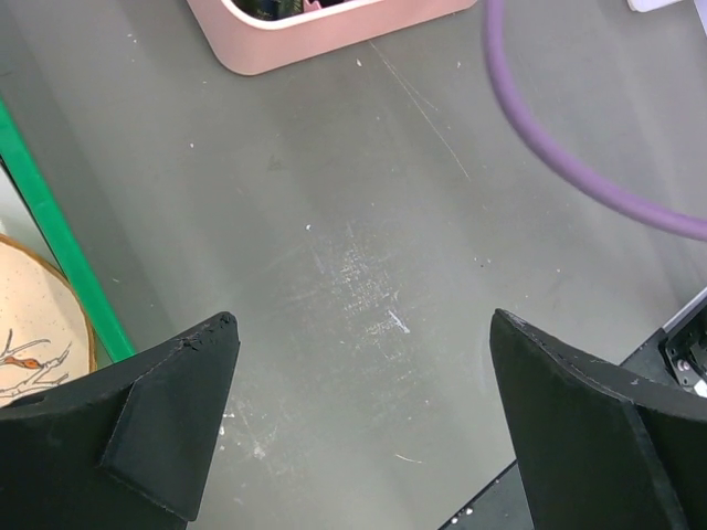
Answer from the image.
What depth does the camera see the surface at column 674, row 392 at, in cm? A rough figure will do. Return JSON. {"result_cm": 8}
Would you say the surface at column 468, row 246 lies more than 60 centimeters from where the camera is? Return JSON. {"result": false}
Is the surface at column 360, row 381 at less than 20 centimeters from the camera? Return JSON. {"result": false}
